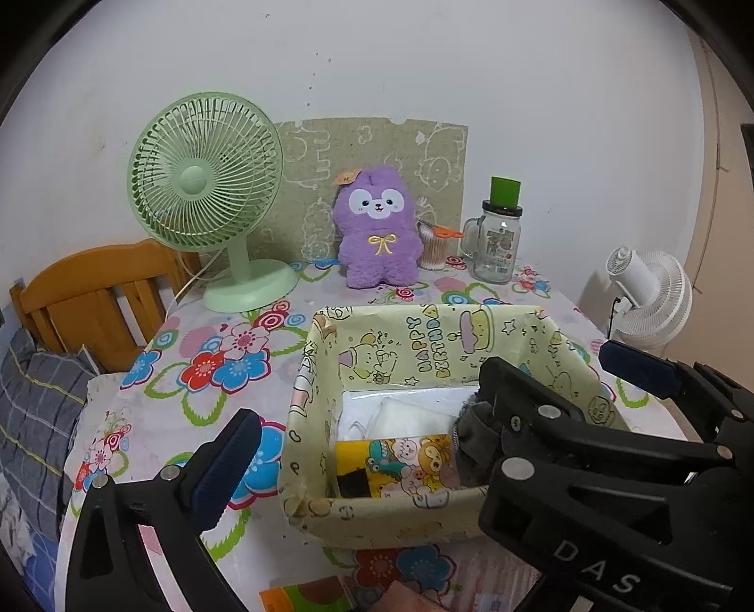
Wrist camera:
<question>If the green desk fan were perfectly sharp in this shot, would any blur on the cartoon-print packet at x=401, y=466 come from it being behind the focus or in front of the focus?</question>
<answer>in front of the focus</answer>
<question>Suppose a light puff of air blows the cartoon-print packet at x=401, y=466 slightly toward the camera's left. Do the cartoon-print packet at x=401, y=466 and the green desk fan end up further apart or closer together?</question>
<answer>closer together</answer>
<question>If I poke the left side of the cartoon-print packet at x=401, y=466, as seen in the image, does it move closer to the green desk fan?</question>
<answer>no</answer>
<question>Someone says the purple plush toy is farther from the camera than the green desk fan. Are they right?</question>
<answer>yes</answer>
